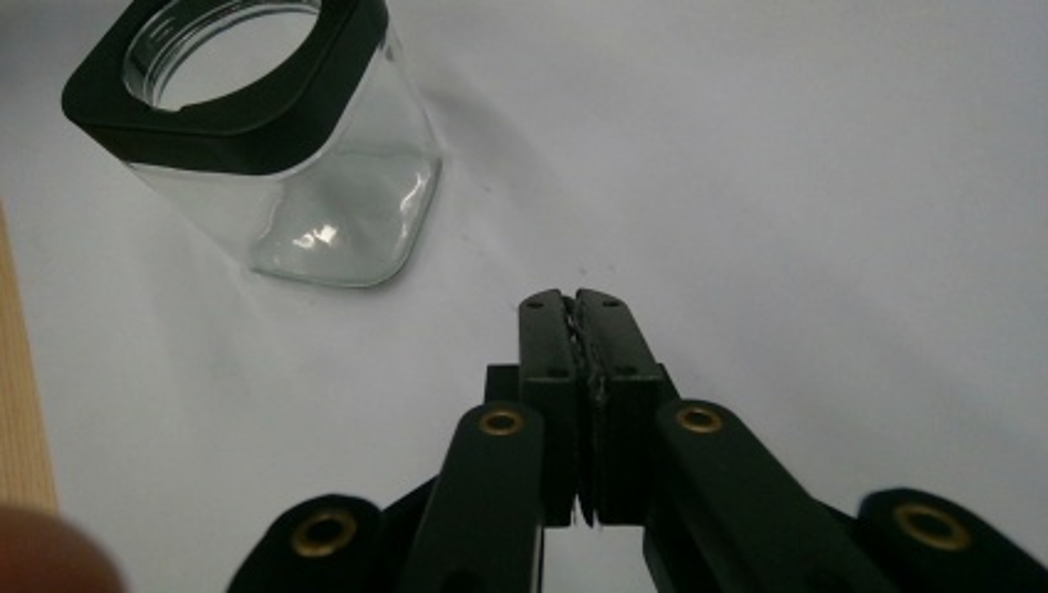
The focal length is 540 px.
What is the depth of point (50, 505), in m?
0.178
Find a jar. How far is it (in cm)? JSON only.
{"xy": [292, 161], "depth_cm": 14.6}
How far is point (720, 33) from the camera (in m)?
0.239
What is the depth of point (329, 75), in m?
0.146
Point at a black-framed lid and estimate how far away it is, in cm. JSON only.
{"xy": [248, 132], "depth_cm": 13.5}
